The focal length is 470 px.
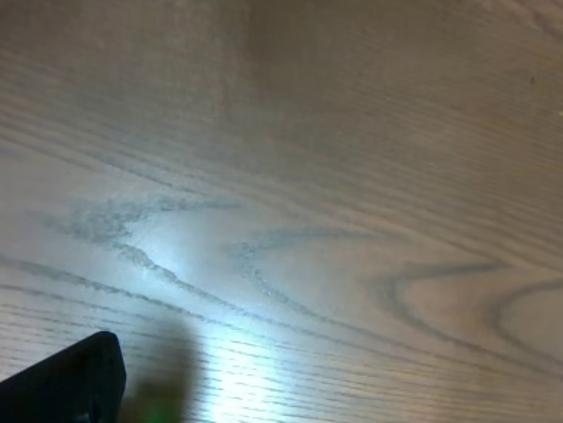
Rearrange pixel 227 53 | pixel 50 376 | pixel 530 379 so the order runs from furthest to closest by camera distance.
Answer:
pixel 530 379 → pixel 227 53 → pixel 50 376

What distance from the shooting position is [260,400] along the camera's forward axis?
363 millimetres

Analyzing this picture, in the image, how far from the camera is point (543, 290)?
1.205 ft

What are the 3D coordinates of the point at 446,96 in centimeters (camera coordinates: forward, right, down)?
(32.9, 12.2, -8.5)

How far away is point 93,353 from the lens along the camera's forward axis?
92mm

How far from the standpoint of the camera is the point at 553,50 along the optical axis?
32.8 cm

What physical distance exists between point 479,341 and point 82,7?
0.38m

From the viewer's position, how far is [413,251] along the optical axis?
1.150ft

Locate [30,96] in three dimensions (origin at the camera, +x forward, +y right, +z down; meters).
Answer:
(0.308, -0.154, -0.072)

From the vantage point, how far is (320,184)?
33.4 cm

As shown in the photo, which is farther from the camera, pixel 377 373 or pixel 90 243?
pixel 377 373

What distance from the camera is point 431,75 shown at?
12.78 inches

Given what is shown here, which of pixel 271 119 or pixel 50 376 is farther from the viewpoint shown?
pixel 271 119

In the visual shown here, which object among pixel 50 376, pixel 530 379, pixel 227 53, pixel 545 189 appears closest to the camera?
pixel 50 376

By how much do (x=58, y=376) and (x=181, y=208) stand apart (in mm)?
252

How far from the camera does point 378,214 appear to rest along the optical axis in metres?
0.34

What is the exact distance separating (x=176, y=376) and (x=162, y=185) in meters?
0.14

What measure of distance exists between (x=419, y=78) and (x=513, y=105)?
0.08m

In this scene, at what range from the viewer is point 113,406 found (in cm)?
10.0

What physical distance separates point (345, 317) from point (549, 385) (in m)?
0.20

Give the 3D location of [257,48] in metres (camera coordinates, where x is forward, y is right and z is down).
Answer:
(0.312, -0.015, -0.109)

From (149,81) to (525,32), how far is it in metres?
0.27

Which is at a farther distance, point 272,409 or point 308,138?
point 272,409
